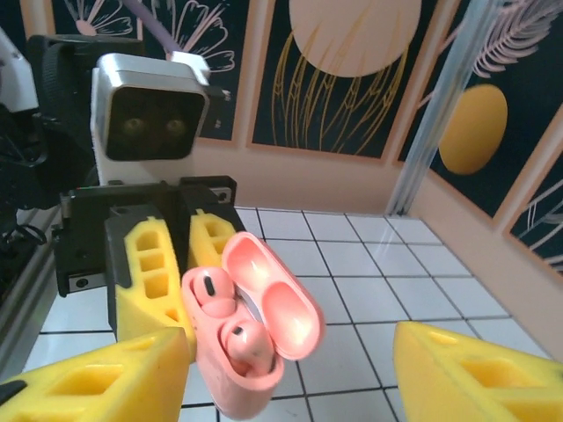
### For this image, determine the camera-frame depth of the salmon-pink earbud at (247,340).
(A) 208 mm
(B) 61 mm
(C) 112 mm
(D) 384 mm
C

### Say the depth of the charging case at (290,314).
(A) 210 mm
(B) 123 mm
B

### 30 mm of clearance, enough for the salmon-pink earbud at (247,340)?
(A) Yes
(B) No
A

